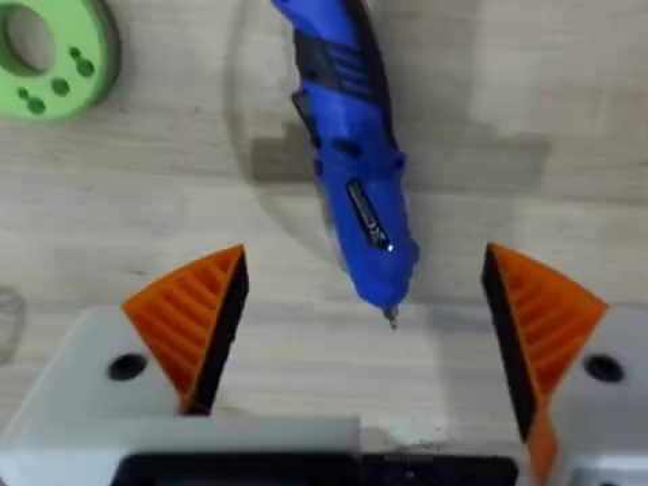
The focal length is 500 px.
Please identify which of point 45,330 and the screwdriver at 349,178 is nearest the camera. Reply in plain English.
I'd say the screwdriver at 349,178.
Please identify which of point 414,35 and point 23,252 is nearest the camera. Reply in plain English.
I'd say point 414,35.
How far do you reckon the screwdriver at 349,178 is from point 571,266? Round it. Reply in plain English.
Looks like 19cm.
